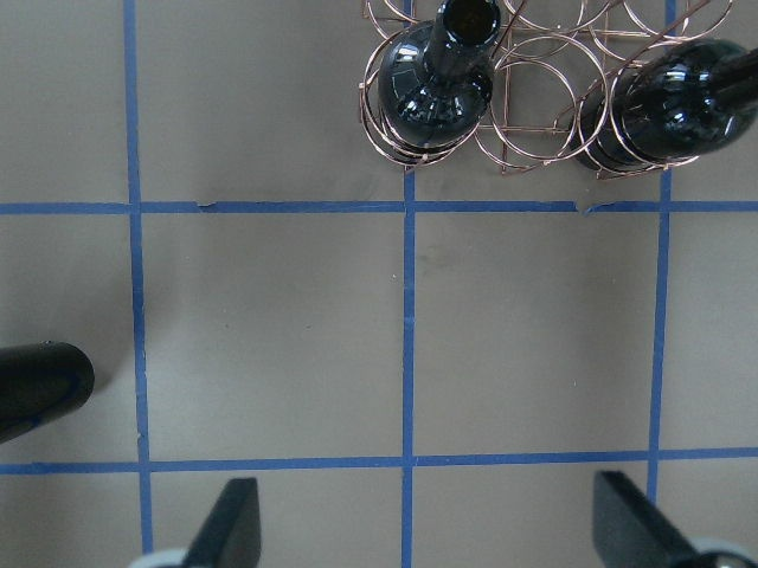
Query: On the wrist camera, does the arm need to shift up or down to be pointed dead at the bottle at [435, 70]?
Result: up
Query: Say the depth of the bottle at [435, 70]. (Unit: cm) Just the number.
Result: 28.9
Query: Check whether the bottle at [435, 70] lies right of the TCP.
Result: Yes
